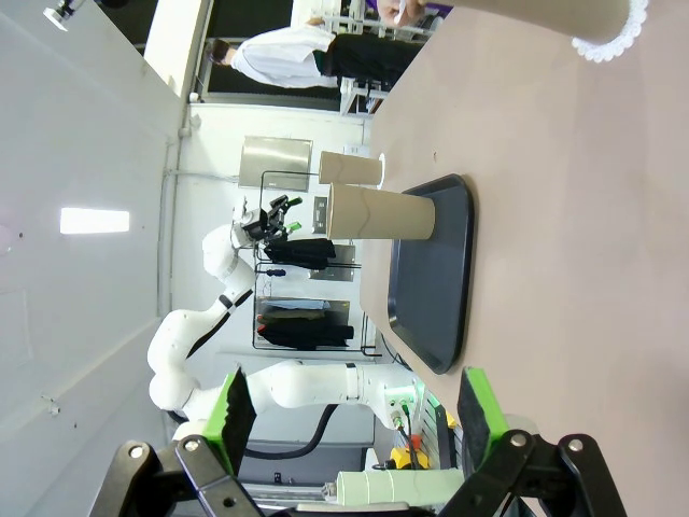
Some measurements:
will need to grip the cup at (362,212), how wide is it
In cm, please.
7.0
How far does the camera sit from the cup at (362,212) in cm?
54.9
